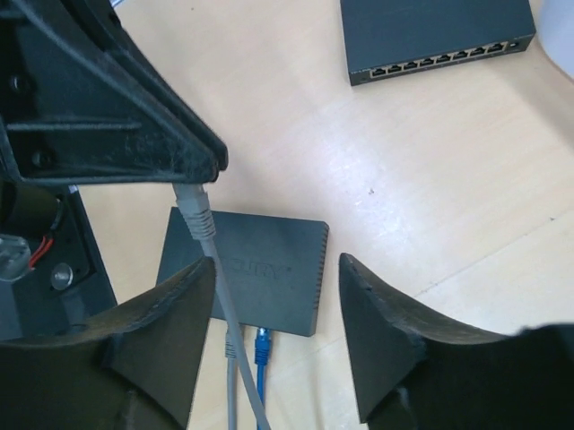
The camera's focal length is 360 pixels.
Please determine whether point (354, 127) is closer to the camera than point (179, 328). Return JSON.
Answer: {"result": false}
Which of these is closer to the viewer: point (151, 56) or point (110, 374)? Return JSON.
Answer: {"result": "point (110, 374)"}
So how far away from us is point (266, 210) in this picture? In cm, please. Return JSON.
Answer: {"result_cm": 35.3}
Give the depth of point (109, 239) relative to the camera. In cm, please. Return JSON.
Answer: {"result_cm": 39.9}
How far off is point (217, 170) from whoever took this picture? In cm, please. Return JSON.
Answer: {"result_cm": 15.1}
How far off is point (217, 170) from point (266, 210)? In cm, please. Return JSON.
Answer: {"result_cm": 20.2}
